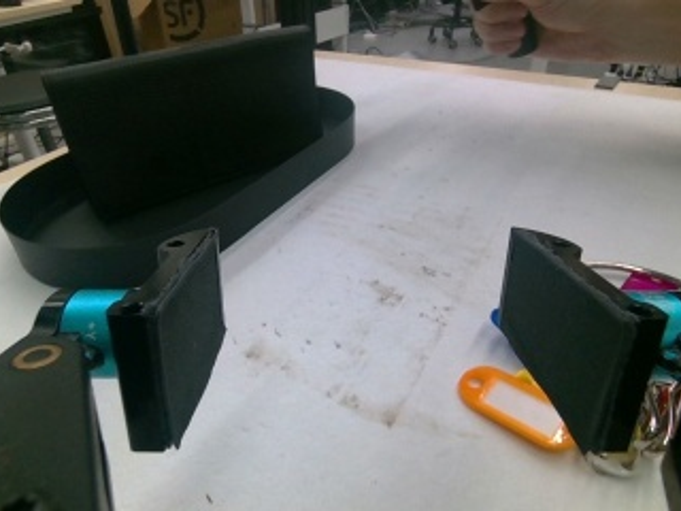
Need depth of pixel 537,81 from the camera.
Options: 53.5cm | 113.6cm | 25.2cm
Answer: 53.5cm
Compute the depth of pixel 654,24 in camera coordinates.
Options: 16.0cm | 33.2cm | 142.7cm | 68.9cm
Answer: 33.2cm
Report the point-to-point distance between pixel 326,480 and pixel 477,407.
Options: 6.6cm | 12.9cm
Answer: 6.6cm
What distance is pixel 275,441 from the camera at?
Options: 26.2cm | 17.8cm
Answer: 17.8cm
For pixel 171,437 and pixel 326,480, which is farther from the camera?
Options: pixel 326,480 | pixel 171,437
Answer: pixel 326,480
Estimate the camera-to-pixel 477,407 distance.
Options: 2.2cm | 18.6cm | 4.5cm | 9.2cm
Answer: 18.6cm
